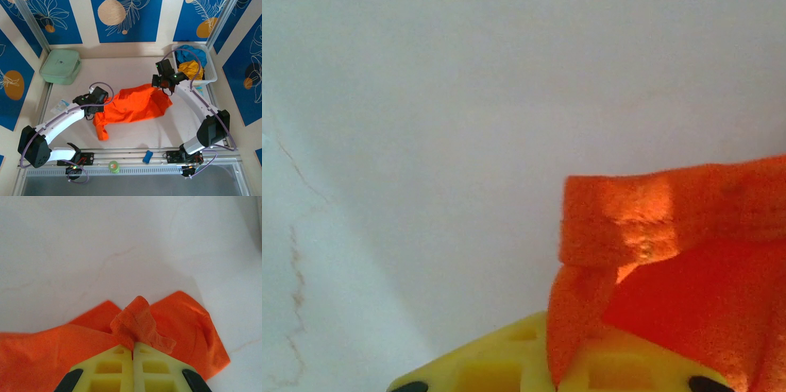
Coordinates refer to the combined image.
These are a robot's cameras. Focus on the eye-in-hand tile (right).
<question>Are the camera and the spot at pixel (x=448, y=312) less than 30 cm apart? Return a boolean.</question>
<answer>True</answer>
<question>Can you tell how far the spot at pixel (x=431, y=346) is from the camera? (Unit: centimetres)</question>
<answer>22.1 cm.</answer>
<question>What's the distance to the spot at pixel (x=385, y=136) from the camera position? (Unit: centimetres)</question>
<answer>23.2 cm.</answer>
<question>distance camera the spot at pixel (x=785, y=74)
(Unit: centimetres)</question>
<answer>19.1 cm.</answer>
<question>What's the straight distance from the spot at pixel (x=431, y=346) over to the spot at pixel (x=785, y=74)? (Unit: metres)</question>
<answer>0.223 m.</answer>
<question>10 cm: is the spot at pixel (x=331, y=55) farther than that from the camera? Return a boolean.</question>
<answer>True</answer>
